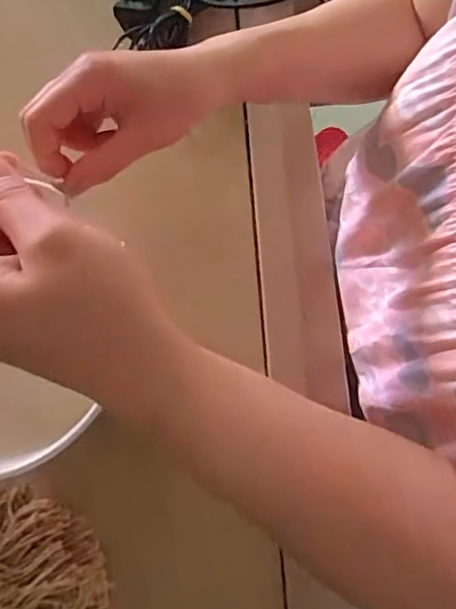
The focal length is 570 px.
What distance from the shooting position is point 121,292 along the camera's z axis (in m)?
0.223

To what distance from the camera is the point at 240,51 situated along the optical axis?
33.3cm

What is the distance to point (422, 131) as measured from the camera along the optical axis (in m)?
0.326

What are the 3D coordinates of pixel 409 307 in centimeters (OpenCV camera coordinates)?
(11.3, -0.1, 35.7)

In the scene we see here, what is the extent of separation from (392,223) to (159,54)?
18.9 cm

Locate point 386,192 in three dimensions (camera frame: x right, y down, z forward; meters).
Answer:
(0.107, -0.077, 0.378)

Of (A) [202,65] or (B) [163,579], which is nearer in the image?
(A) [202,65]

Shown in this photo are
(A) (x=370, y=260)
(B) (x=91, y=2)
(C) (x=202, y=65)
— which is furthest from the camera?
(B) (x=91, y=2)

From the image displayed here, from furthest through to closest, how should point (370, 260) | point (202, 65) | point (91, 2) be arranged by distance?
point (91, 2) → point (370, 260) → point (202, 65)

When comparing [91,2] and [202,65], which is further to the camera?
[91,2]

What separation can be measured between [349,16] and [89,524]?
0.399 metres

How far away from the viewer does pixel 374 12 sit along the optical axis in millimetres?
375

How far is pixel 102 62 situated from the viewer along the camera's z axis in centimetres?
29.7

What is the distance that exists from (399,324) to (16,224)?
24.9 cm

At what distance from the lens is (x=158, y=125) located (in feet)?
1.062

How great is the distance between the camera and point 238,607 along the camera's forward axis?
42.5 centimetres

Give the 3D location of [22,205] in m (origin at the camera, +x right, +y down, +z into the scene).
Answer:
(-0.076, -0.038, 0.211)

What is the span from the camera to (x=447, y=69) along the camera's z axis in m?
0.301

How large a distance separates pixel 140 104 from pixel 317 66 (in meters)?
0.124

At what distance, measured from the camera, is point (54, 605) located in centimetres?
40.3

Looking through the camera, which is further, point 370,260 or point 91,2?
point 91,2
